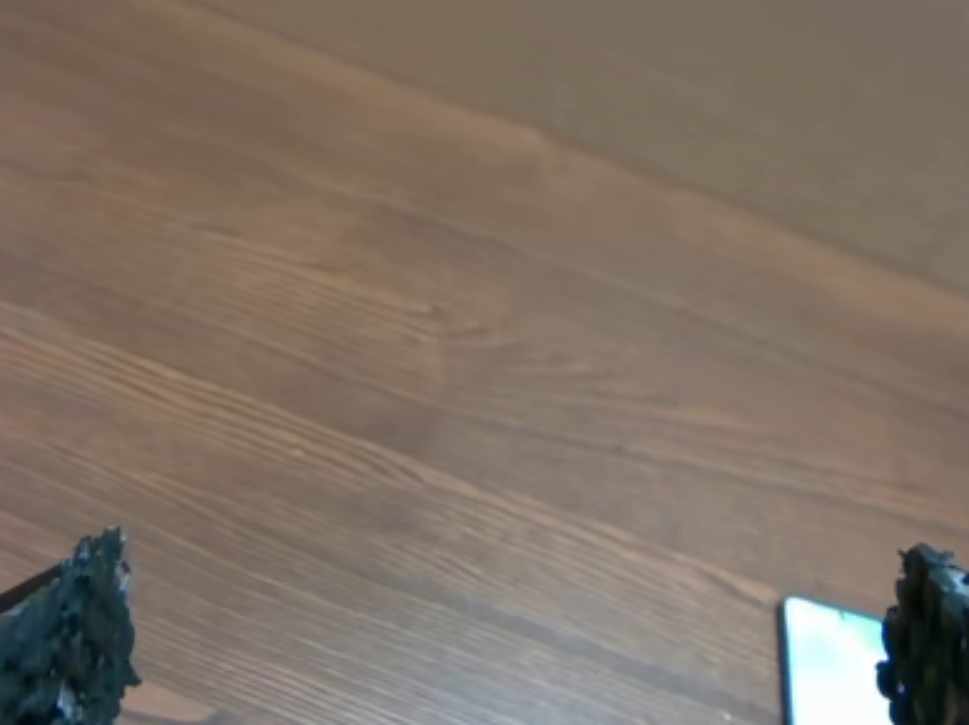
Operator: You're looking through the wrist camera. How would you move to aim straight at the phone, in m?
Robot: 0.172 meters right and 0.314 meters down, roughly.
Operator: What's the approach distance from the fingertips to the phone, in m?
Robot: 0.228 meters from the fingertips.
